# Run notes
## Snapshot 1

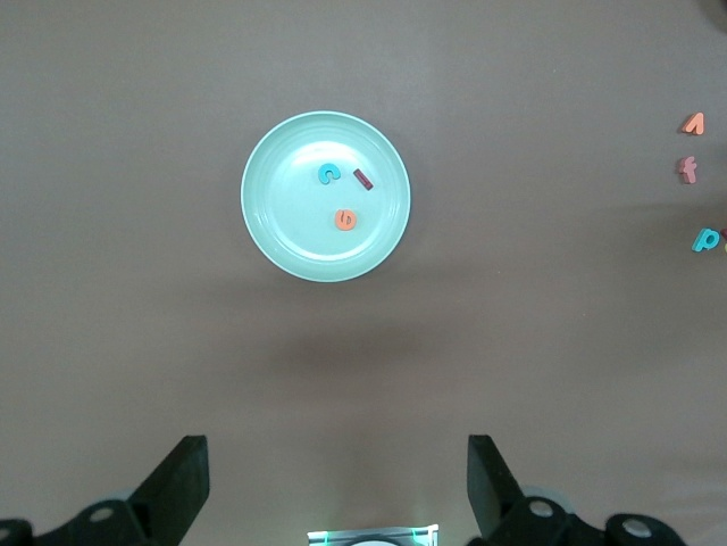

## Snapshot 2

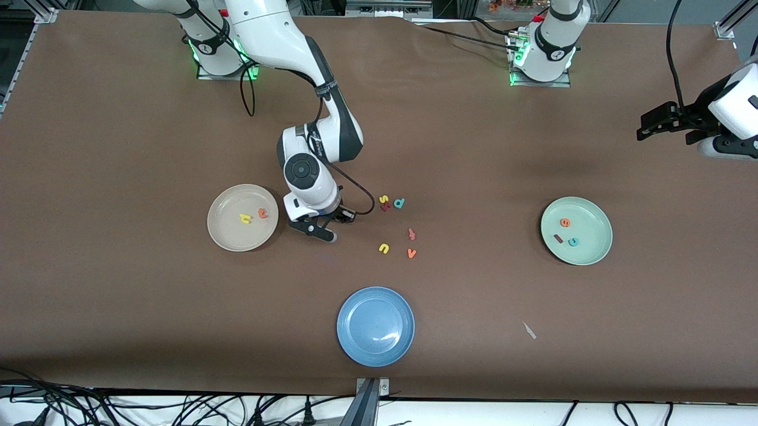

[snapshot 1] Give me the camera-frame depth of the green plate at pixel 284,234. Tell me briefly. Somewhere near 53.7 cm.
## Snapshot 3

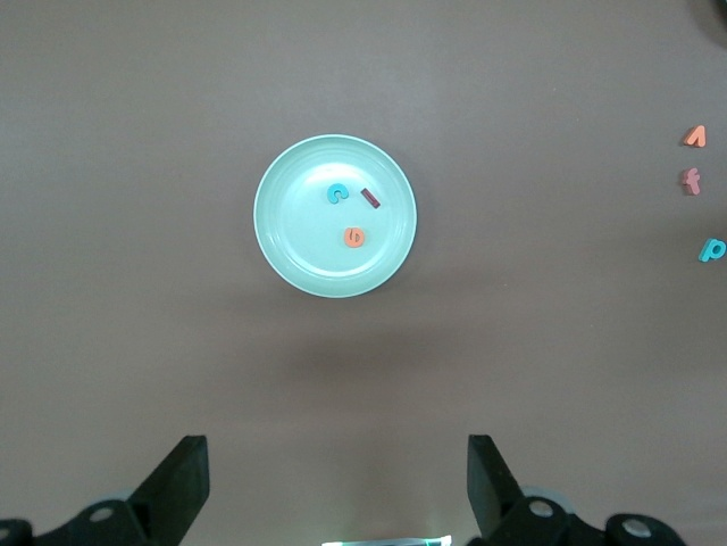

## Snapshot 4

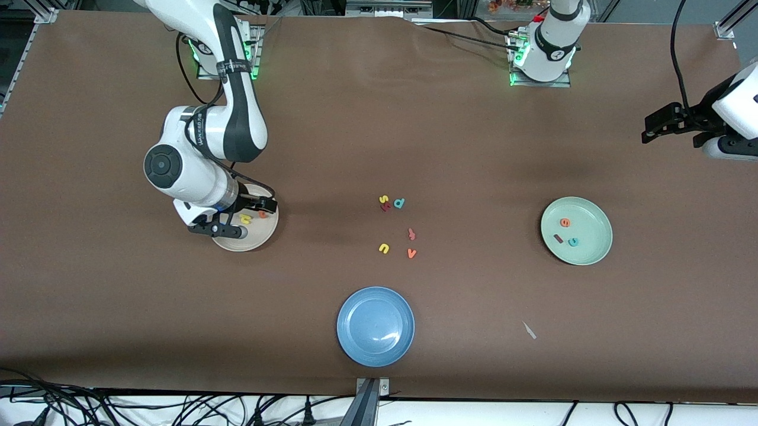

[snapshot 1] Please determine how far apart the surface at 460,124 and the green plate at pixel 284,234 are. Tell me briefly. Looks like 25.0 cm.
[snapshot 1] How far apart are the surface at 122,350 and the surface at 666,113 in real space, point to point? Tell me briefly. Straight line: 74.8 cm.
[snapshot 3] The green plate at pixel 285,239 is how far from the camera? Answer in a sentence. It's 55.3 cm away.
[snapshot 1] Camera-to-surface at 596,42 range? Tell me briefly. 51.2 cm.
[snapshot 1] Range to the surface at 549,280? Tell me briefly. About 57.5 cm from the camera.
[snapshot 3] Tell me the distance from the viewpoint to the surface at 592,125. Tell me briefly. Looks like 54.2 cm.
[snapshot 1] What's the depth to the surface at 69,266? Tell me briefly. Roughly 54.2 cm from the viewpoint.
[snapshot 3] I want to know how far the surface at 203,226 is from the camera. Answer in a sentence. It's 55.8 cm away.
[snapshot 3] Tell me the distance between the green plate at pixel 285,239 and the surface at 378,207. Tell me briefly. Roughly 12.3 cm.
